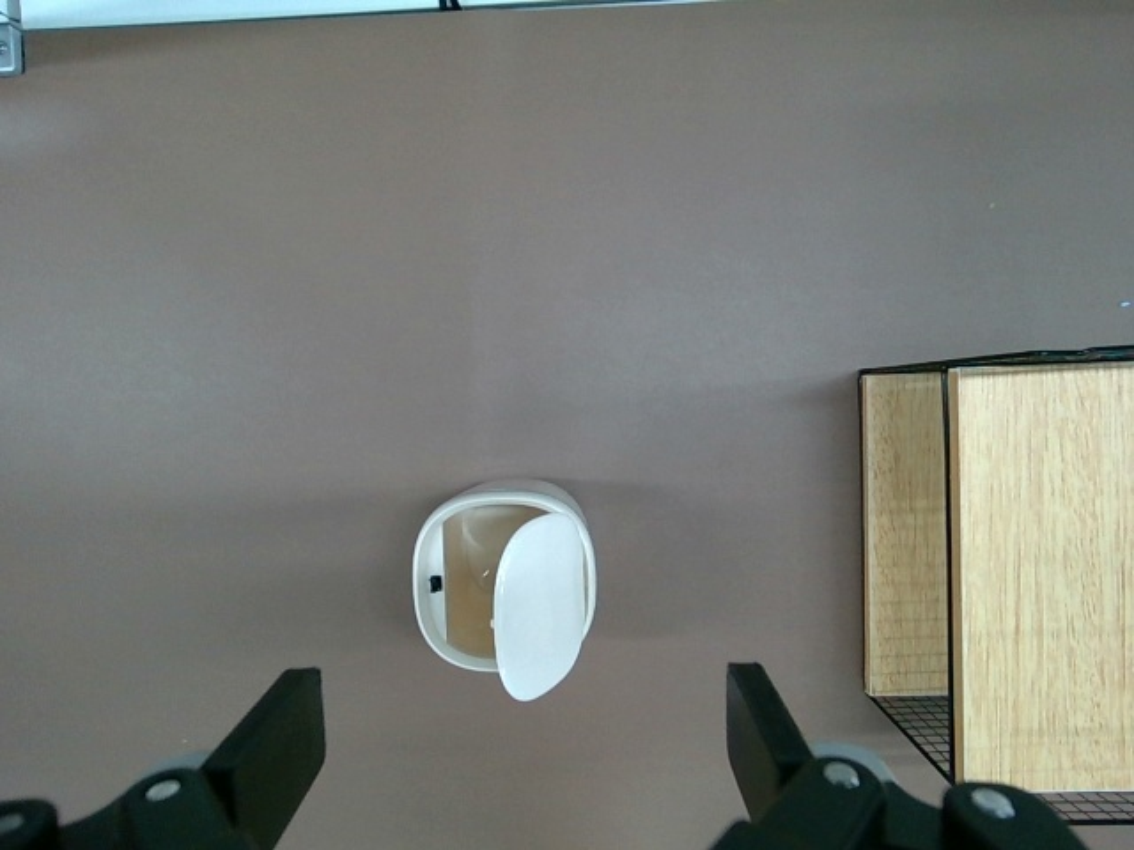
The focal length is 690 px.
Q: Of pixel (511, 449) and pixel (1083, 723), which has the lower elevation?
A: pixel (511, 449)
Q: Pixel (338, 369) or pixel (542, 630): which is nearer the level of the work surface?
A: pixel (338, 369)
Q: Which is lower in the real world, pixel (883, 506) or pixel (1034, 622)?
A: pixel (883, 506)
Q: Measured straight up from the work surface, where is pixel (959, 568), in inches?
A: 6.4 inches
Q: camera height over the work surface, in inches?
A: 24.6 inches
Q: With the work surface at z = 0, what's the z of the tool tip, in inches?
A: 18.6 inches
